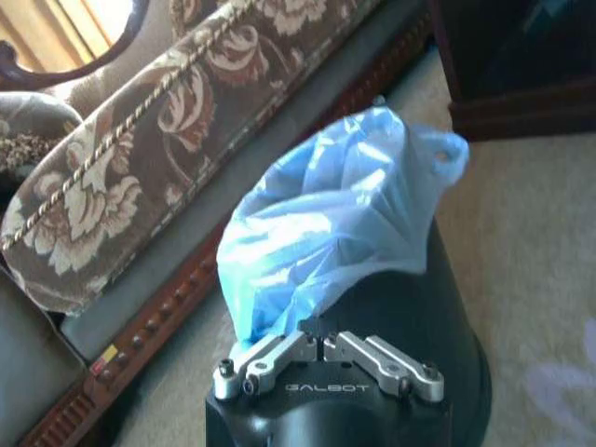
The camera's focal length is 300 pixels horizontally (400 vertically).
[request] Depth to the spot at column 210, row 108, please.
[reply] It's roughly 67.2 cm from the lens.
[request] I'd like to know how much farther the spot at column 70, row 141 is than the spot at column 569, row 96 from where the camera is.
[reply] Something like 8.4 cm.
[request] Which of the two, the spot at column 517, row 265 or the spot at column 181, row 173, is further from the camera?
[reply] I think the spot at column 181, row 173.
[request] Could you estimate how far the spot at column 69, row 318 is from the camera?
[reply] Looks like 64.1 cm.
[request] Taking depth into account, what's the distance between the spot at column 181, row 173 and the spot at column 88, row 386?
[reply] About 40.5 cm apart.
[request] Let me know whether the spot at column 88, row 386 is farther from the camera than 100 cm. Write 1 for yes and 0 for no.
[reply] 0
